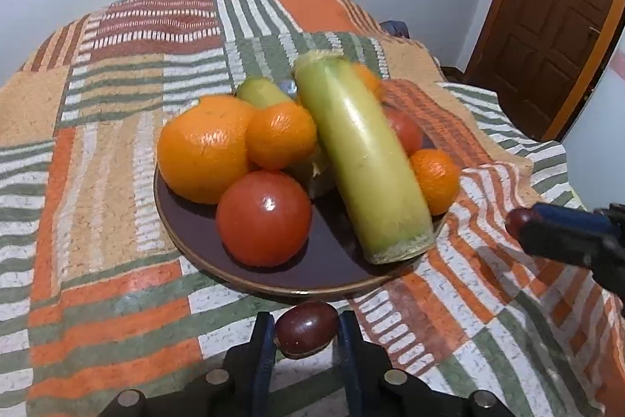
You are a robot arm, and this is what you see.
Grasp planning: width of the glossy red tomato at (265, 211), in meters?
Roughly 0.044m
